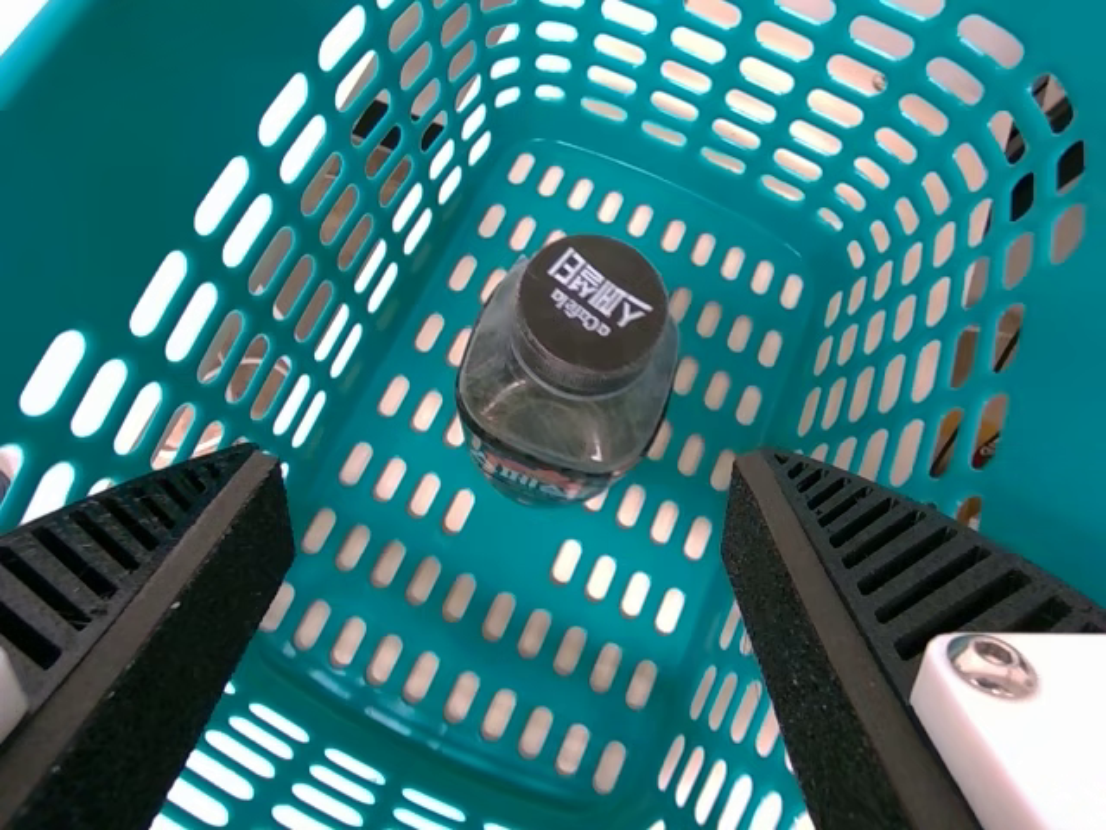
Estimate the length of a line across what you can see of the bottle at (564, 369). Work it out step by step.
Real size ≈ 6.4 cm
Edge pixels: (470, 338), (666, 404)
Size in the image = √((666 − 470)² + (404 − 338)²) = 207 px
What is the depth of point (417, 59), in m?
0.263
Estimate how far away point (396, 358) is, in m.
0.336
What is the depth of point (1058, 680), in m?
0.062
